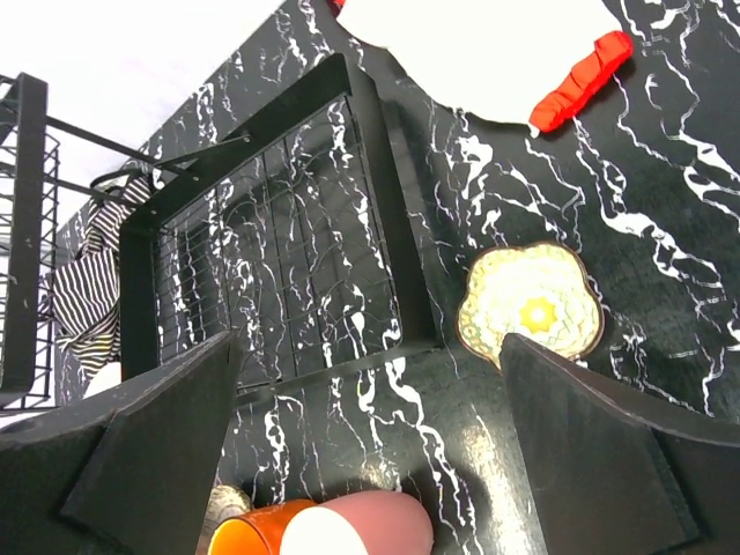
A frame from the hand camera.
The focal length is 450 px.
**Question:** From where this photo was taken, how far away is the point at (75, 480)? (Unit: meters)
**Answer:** 0.068 m

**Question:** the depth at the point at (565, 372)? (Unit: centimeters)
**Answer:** 10.2 cm

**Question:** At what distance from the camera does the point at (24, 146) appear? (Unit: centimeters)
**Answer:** 34.1 cm

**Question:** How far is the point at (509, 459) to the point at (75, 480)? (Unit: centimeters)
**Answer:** 32.8 cm

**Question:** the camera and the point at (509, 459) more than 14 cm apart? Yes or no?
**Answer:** Yes

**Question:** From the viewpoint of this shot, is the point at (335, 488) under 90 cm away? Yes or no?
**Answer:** Yes

